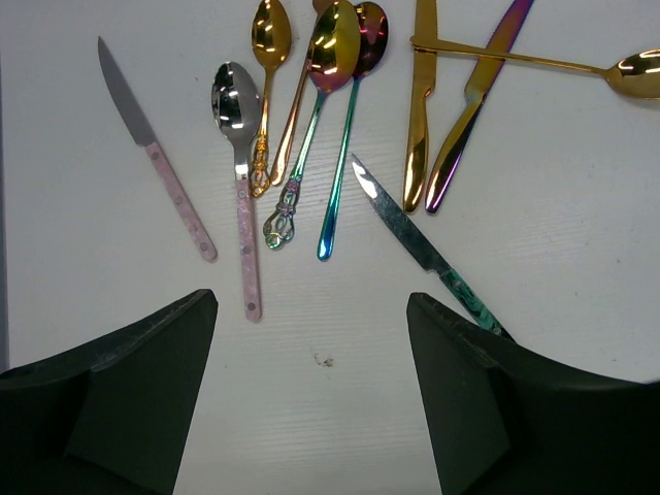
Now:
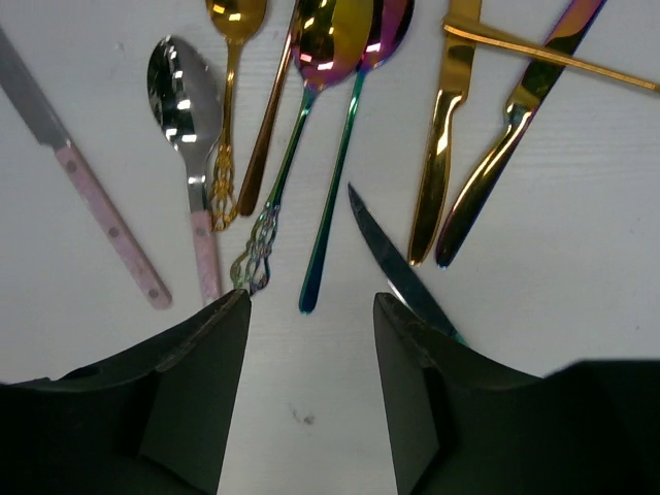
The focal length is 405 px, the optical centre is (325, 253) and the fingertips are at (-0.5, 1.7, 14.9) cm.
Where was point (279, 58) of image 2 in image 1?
[300, 75]
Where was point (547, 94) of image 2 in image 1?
[494, 80]
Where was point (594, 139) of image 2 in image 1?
[539, 108]
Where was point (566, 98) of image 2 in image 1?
[511, 82]
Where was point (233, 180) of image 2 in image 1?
[267, 160]
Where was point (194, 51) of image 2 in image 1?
[243, 69]
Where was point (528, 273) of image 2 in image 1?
[506, 216]
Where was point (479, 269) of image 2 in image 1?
[464, 215]
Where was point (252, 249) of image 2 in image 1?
[280, 210]
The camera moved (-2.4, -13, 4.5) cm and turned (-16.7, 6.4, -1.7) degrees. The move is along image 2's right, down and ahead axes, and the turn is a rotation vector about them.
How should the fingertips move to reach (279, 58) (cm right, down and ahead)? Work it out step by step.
Same point in image 1: (300, 75)
Lens distortion: small
With the camera's turn undone = (300, 75) rotated by (16.7, -6.4, 1.7) degrees = (252, -98)
Parallax in y = -98 − 58 = -156 px
Pixels from centre = -98 − 253 = -351 px
Depth = (focal length × move down − pixels from centre × move ahead) ÷ parallax = (405 × (-13) − (-351) × 4.5) ÷ (-156) = (-5265 − (-1579.5)) ÷ (-156) = -3685.5 ÷ (-156) = 23.6 cm
Right of the camera ≈ -2.8 cm
Down from the camera ≈ -11.5 cm
From the fingertips = (right, down, depth) − fingertips = (-2.8, -11.5, 23.6) − (-0.5, 1.7, 14.9) = (-2.3, -13.2, 8.7) cm
Would closing now pinch that exact spot? no
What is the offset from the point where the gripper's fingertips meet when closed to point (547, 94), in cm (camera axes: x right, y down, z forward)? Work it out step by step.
Same point in image 1: (494, 80)
Lens distortion: small
With the camera's turn undone = (494, 80) rotated by (16.7, -6.4, 1.7) degrees = (477, -66)
Parallax in y = -66 − 94 = -160 px
Pixels from centre = -66 − 253 = -319 px
Depth = (focal length × move down − pixels from centre × move ahead) ÷ parallax = (405 × (-13) − (-319) × 4.5) ÷ (-160) = (-5265 − (-1435.5)) ÷ (-160) = -3829.5 ÷ (-160) = 23.9 cm
Right of the camera ≈ 13.3 cm
Down from the camera ≈ -9.6 cm
From the fingertips = (right, down, depth) − fingertips = (13.3, -9.6, 23.9) − (-0.5, 1.7, 14.9) = (13.8, -11.3, 9.0) cm
Would closing now pinch that exact spot? no
